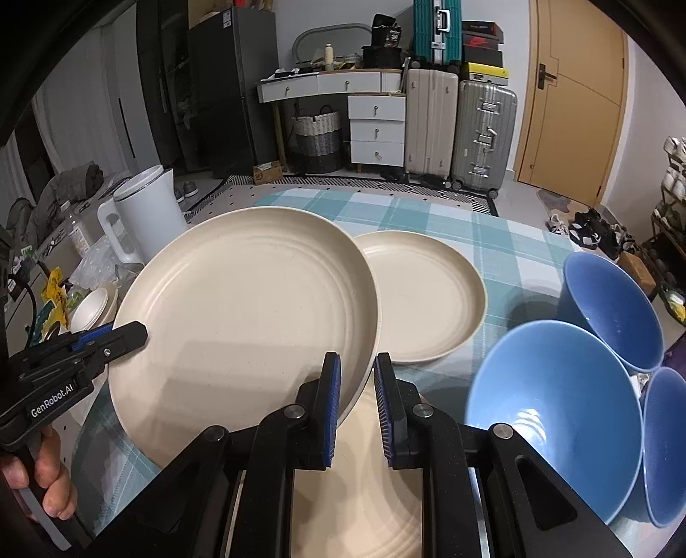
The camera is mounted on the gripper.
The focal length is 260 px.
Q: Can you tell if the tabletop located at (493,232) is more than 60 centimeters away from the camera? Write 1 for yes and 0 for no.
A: 0
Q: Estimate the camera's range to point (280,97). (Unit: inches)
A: ~59.1 inches
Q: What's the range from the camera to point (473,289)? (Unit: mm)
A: ~308 millimeters
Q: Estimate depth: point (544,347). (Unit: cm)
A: ~18.2 centimeters
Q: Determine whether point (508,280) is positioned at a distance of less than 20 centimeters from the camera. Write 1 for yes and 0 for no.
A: 0
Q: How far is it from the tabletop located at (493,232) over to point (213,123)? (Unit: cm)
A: ~248.3 centimeters
